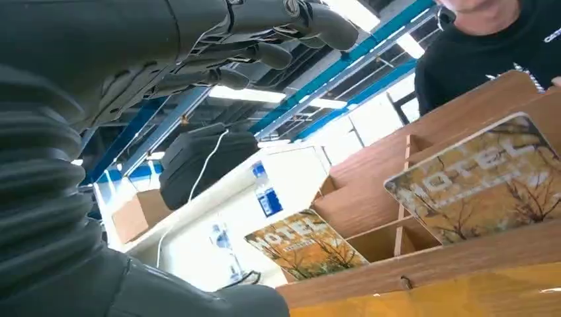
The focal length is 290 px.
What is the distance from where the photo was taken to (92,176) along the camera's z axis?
342.7 centimetres

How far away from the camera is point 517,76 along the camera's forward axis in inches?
8.48

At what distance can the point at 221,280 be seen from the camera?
887 mm

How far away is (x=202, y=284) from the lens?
3.093 feet

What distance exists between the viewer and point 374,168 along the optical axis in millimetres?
279

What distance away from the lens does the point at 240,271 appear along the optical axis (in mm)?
833
